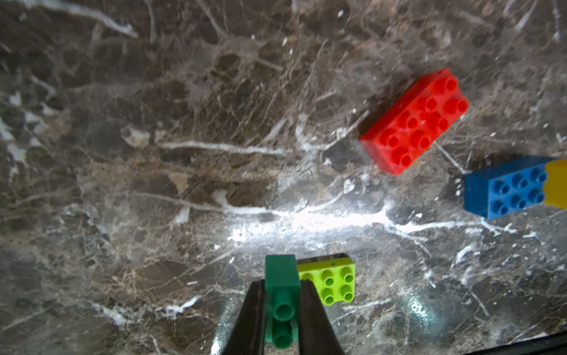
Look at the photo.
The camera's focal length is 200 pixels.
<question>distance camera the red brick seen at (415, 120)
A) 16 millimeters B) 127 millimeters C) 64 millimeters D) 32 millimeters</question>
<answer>B</answer>
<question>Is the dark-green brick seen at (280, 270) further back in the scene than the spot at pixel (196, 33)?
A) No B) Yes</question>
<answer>A</answer>
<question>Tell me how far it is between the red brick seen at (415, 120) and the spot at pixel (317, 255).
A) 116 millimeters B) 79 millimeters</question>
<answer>A</answer>
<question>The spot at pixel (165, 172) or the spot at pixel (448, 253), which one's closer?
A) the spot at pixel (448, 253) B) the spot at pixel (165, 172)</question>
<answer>B</answer>
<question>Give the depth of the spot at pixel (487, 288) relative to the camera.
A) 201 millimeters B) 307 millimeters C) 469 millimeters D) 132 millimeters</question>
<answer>A</answer>
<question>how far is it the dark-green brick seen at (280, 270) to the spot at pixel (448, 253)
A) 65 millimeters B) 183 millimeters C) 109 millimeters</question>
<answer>B</answer>
